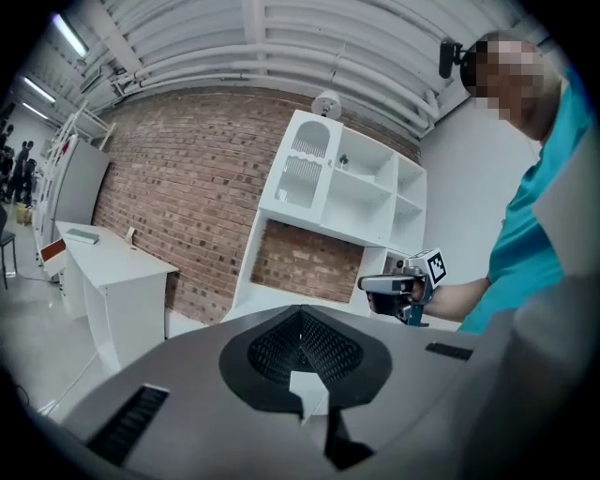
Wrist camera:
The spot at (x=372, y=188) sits 74.3 centimeters from the camera.
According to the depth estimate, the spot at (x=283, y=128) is 98.4 centimeters from the camera.
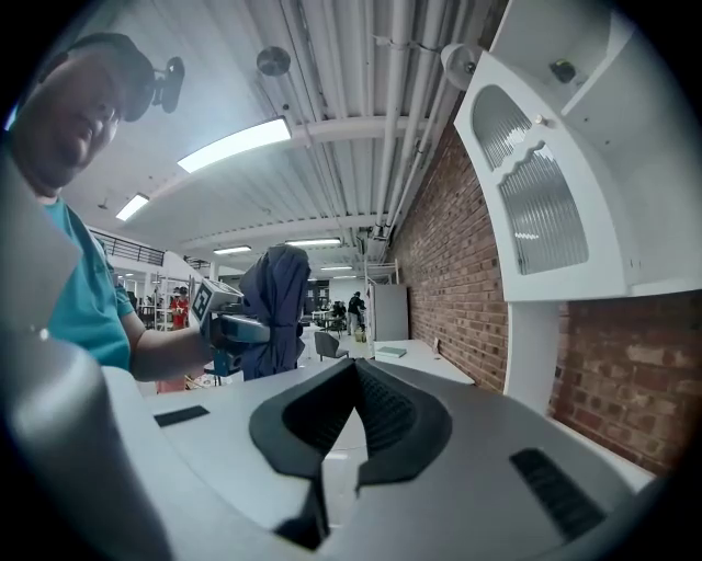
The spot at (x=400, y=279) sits 302.1 centimeters from the camera.
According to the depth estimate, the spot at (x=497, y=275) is 70.3 centimeters from the camera.
